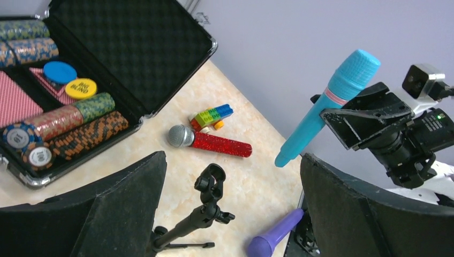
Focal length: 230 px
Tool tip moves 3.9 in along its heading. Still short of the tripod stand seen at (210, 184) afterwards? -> No.
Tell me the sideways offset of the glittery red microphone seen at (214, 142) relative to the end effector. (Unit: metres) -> 0.04 to the left
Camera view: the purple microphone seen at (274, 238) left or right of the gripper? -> right
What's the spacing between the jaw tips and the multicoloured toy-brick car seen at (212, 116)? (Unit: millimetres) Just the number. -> 442
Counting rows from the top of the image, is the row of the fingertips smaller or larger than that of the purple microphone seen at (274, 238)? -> Smaller.
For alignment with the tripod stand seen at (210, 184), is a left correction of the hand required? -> Yes.
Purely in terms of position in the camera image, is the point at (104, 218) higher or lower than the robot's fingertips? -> Lower.
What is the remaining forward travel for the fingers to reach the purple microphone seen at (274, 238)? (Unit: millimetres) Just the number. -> 56
